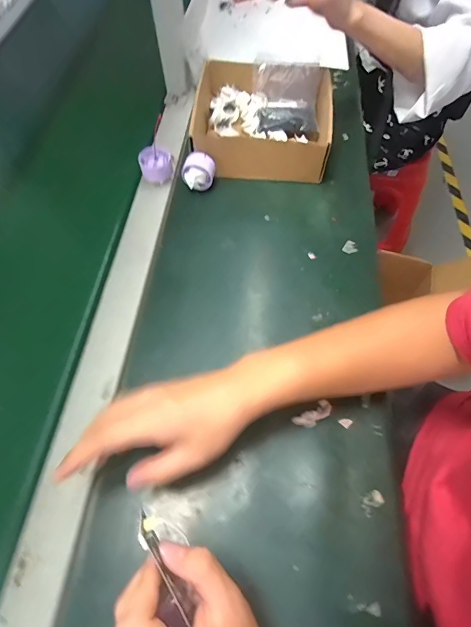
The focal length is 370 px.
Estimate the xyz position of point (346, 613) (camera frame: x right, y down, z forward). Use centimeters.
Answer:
(9.4, 25.5, 31.9)

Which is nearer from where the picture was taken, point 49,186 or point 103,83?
point 103,83

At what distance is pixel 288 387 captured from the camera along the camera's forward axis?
32.3 centimetres

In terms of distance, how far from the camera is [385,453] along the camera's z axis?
0.385 m

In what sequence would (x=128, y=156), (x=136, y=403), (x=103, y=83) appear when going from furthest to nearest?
(x=128, y=156) > (x=103, y=83) > (x=136, y=403)

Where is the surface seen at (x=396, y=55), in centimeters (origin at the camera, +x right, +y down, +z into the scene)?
(24.3, -39.1, 55.7)

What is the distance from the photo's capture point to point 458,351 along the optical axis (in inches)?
13.67

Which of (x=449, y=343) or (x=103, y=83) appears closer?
(x=449, y=343)

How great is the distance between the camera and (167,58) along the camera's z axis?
615mm

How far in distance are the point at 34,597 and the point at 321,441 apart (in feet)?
0.963

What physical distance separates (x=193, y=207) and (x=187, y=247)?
69 mm

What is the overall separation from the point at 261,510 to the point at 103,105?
2.647ft

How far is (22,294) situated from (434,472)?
2.850 ft

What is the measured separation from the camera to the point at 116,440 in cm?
29.5

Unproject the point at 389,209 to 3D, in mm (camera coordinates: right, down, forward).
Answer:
(477, -324, 1146)

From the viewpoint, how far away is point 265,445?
38.9 cm

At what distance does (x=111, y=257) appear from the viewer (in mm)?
513

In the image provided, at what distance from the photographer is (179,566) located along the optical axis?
248 mm

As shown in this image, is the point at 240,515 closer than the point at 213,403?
No

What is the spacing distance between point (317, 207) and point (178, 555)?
1.527 ft

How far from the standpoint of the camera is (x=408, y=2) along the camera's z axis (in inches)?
26.05

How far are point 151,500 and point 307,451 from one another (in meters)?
0.163

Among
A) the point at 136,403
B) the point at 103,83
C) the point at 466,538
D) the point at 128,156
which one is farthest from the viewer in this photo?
the point at 128,156
